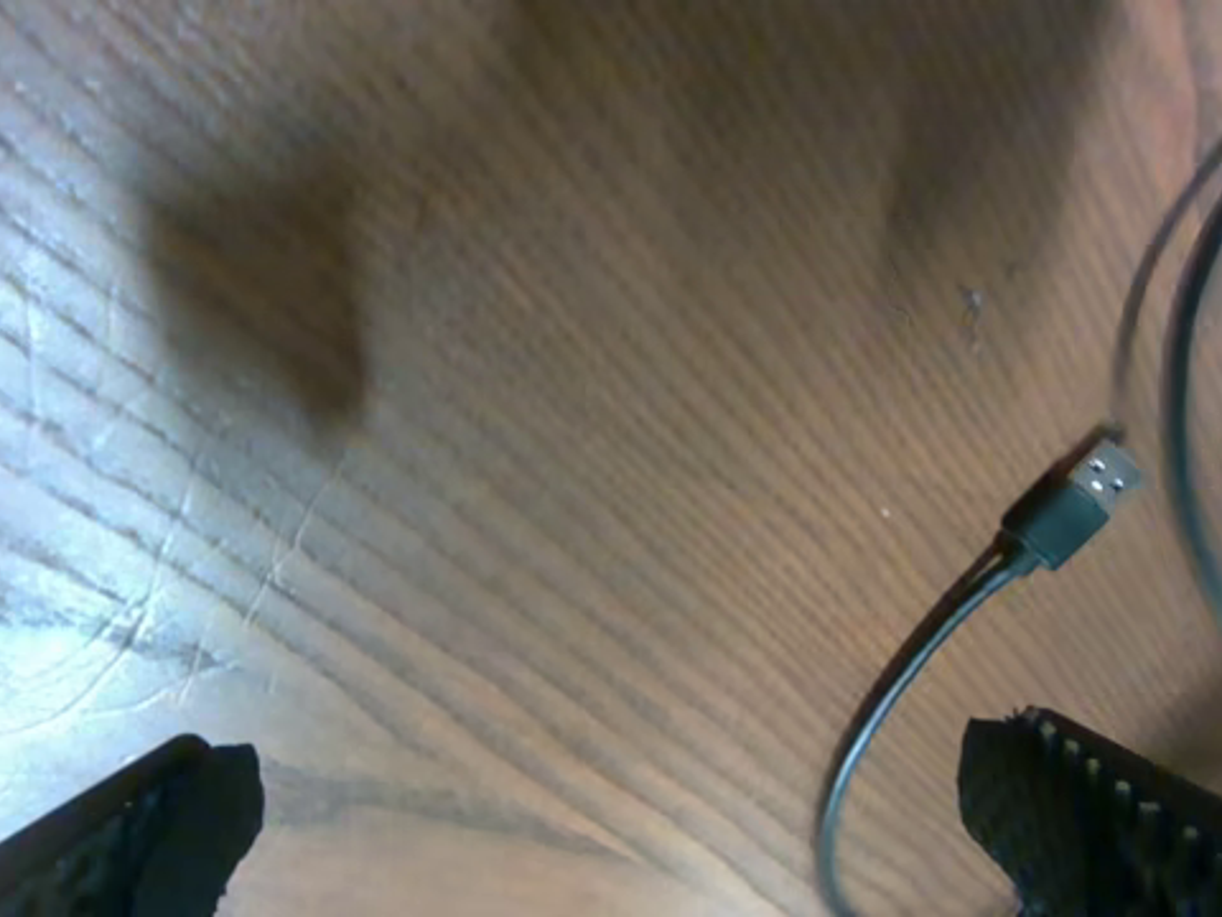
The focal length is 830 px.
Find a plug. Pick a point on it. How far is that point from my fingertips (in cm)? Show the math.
Where the fingertips would meet: pixel (584, 757), depth ≈ 9.5 cm
Plug: pixel (1062, 508), depth ≈ 18.9 cm
Forward = object depth − fingertip depth = 18.9 − 9.5 = 9.4 cm
Right of the fingertips ≈ 10.9 cm
Down from the fingertips ≈ -2.4 cm
Total distance = √(forward² + right² + down²) = √(9.4² + 10.9² + (-2.4)²) = 14.6 cm
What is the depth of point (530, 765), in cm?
17.1
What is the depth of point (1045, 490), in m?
0.188
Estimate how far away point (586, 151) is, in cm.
12.3
